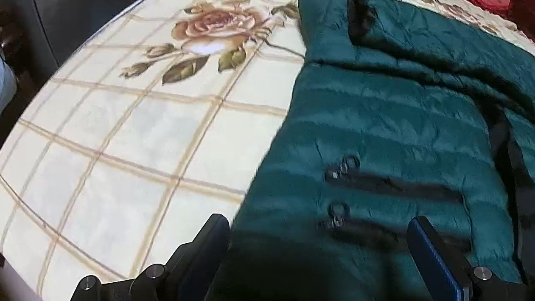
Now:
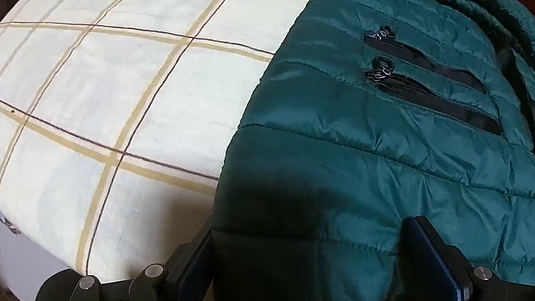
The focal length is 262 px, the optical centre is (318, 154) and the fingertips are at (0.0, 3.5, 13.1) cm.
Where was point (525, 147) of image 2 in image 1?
[500, 258]
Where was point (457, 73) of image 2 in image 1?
[429, 189]
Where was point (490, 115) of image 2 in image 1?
[460, 232]
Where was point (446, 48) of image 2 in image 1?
[424, 152]
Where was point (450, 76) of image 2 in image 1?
[419, 195]
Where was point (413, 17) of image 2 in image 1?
[386, 126]
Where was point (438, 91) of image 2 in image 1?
[398, 224]
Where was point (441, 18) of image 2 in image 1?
[424, 111]
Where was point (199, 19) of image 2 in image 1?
[184, 157]
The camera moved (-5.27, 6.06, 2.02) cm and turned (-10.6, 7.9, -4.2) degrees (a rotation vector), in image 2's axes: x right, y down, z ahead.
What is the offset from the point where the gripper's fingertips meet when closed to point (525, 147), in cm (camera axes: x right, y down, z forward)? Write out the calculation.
Same point in image 1: (500, 258)
Lens distortion: too large to triangulate
Depth ~ 15.5 cm
Right of the camera ~ 16.0 cm
Down from the camera ~ -0.5 cm
From the fingertips = (right, down, depth) - fingertips = (16.0, -0.5, 15.5) - (0.0, 3.5, 13.1) = (16.0, -4.0, 2.4) cm
Is that point where the fingertips would close? no
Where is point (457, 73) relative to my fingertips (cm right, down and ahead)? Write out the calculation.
Same point in image 1: (429, 189)
Lens distortion: too large to triangulate
Depth ~ 17.8 cm
Right of the camera ~ 10.9 cm
Down from the camera ~ -6.4 cm
From the fingertips = (right, down, depth) - fingertips = (10.9, -6.4, 17.8) - (0.0, 3.5, 13.1) = (10.9, -9.9, 4.7) cm
Is that point where the fingertips would close? no
